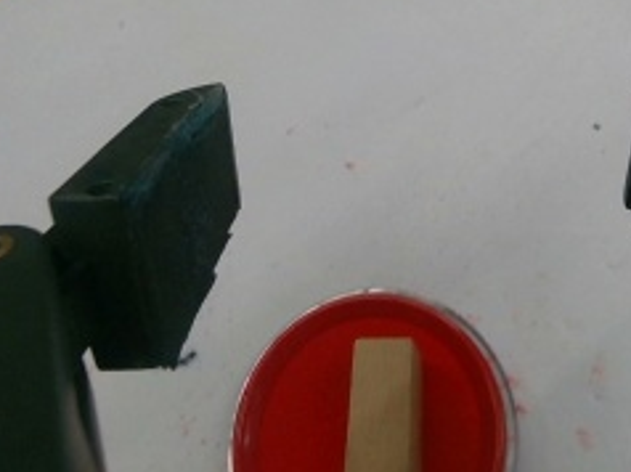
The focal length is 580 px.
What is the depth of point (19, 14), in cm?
30.5
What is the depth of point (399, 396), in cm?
13.9
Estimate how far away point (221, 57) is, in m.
0.261
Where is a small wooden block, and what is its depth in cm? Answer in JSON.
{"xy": [385, 391], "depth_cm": 14.0}
